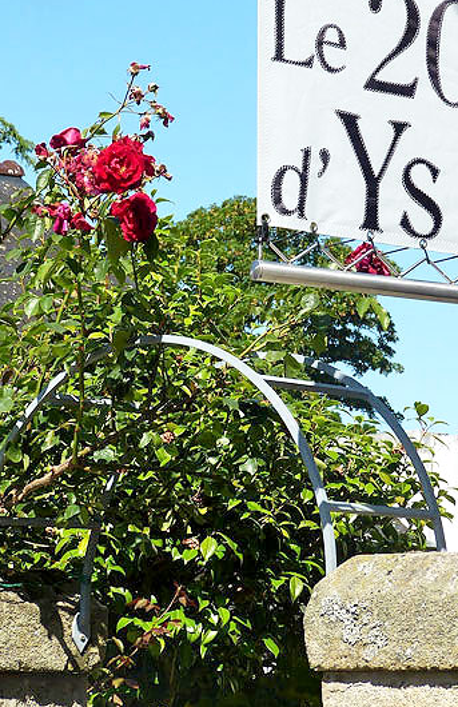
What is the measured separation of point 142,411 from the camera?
12.5 feet

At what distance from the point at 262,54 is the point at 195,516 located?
84.7 inches

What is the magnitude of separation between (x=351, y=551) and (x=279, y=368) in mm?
1310

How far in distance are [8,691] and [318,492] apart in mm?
1156

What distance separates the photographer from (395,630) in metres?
2.64

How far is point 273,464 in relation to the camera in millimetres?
4530

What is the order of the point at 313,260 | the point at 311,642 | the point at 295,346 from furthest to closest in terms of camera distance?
the point at 313,260
the point at 295,346
the point at 311,642

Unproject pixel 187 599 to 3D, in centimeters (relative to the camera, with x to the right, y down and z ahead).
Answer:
(-15, 88, 484)

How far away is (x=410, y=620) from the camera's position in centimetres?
262

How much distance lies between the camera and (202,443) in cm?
385

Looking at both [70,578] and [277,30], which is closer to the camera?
[277,30]

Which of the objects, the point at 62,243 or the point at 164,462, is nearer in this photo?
the point at 62,243

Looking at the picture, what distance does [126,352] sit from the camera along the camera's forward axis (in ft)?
12.0

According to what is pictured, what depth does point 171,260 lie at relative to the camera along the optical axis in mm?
5421

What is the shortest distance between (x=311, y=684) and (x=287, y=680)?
103mm

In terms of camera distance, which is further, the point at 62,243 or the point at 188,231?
the point at 188,231

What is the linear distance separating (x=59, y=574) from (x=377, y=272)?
152cm

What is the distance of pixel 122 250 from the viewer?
3399mm

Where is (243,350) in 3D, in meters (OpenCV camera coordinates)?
(0.04, -0.01, 4.03)

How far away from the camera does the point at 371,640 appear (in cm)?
267

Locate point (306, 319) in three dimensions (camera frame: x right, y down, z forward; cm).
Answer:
(24, -11, 420)

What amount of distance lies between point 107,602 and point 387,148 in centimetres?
258

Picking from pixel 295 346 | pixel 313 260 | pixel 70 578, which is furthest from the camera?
pixel 313 260
